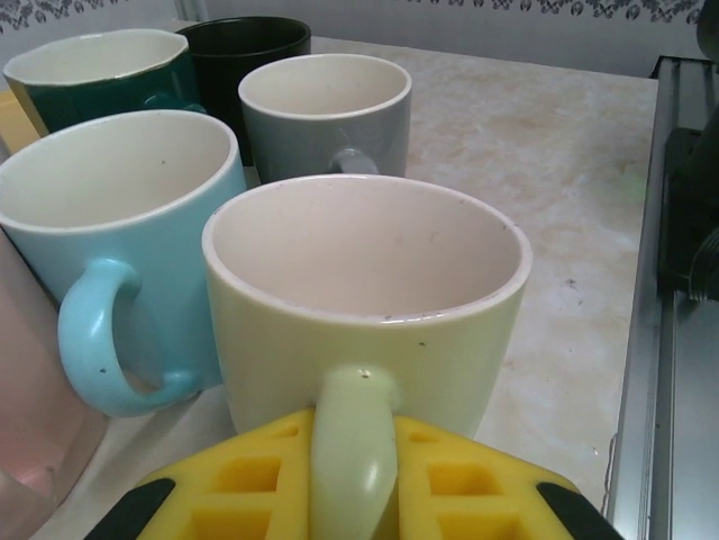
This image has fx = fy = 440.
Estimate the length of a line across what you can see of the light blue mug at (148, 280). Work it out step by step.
Actual span: about 11.6 cm
Endpoints: (98, 118), (184, 398)
Apparent span = sqrt((184 - 98)^2 + (398 - 118)^2) = 293 px
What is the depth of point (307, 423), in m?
0.083
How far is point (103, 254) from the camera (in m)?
0.127
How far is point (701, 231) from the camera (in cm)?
26.3
